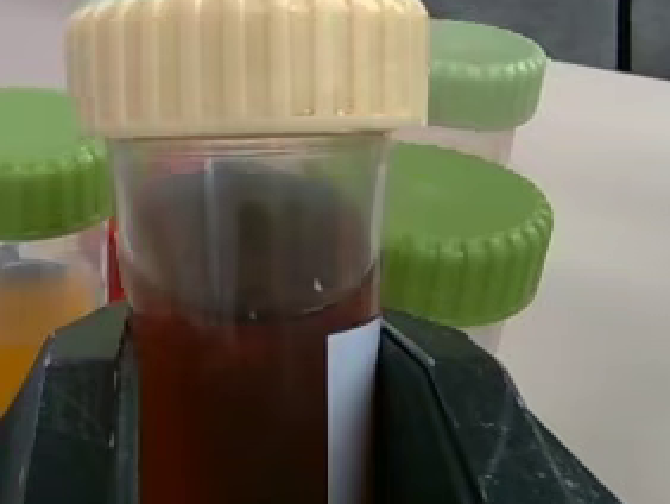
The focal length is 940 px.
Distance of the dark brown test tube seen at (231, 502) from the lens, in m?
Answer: 0.082
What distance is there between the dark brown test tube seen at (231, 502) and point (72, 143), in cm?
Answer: 7.4
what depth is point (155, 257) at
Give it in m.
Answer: 0.081
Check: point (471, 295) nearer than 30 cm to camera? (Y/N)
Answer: Y
